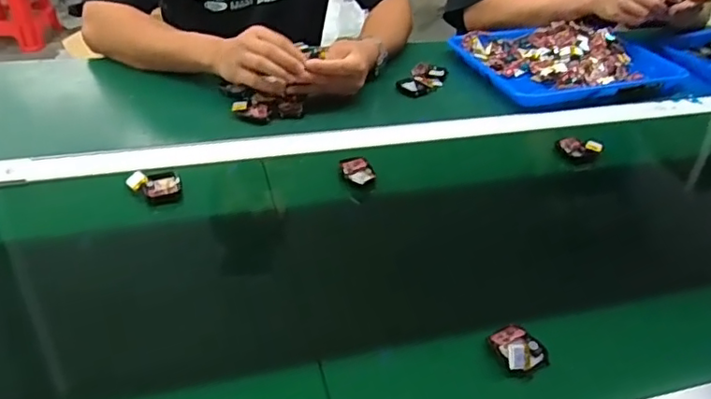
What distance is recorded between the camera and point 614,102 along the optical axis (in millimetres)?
886

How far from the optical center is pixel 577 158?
76.0 centimetres

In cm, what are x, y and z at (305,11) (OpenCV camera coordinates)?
(-9.1, -34.4, 106.3)

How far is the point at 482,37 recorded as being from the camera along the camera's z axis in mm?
1006

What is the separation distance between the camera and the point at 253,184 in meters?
0.674

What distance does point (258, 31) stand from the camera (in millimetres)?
771

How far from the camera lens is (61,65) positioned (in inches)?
36.82

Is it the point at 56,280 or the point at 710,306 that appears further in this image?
the point at 56,280

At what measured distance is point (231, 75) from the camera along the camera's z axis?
78.9cm

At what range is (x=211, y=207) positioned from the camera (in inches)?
25.41

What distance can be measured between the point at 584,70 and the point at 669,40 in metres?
0.263

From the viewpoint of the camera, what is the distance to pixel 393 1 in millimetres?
1018

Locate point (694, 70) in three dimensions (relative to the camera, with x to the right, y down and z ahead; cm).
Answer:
(56.9, -21.6, 97.5)

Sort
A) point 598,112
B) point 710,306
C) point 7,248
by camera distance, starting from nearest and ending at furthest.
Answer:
point 710,306 → point 7,248 → point 598,112

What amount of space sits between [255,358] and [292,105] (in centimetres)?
40.4

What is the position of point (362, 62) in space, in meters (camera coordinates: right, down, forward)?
(0.010, -0.190, 0.804)

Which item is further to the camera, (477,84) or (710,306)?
(477,84)

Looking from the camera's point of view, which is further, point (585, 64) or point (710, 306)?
point (585, 64)

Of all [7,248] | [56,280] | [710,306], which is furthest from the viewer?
[56,280]

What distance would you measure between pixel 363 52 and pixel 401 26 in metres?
0.209

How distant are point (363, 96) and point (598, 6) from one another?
46.4 cm

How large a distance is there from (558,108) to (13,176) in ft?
2.326

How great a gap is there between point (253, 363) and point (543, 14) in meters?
0.786
